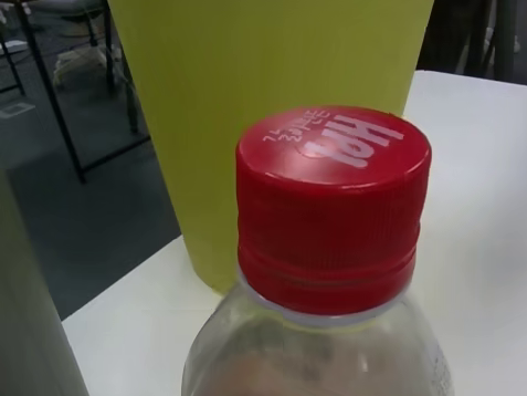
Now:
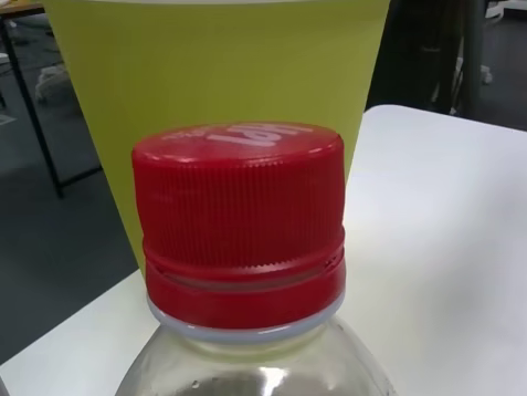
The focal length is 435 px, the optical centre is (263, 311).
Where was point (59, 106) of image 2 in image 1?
[77, 92]
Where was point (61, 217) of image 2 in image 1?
[83, 202]
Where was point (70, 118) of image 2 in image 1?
[88, 104]
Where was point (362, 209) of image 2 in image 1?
hidden
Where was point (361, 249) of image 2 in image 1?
hidden
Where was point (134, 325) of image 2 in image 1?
[177, 292]
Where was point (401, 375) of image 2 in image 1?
[452, 336]
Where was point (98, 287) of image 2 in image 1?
[123, 269]
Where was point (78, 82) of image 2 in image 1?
[128, 32]
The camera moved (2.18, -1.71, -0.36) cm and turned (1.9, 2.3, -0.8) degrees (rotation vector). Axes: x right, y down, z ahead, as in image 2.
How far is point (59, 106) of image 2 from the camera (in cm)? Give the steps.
Match in image 1: (77, 92)
Lens distortion: small
With the camera's turn undone = (77, 92) rotated by (-1.9, -2.3, 0.8) degrees = (62, 103)
Shift in x = 62 − 59 = 3 px, too small to triangulate
Estimated depth ≈ 281.1 cm
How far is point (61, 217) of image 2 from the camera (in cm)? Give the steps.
Match in image 1: (83, 202)
Lens distortion: small
With the camera's turn undone = (83, 202) rotated by (-1.9, -2.3, 0.8) degrees = (65, 213)
Shift in x = 65 − 61 = 4 px, too small to triangulate
Estimated depth ≈ 183.9 cm
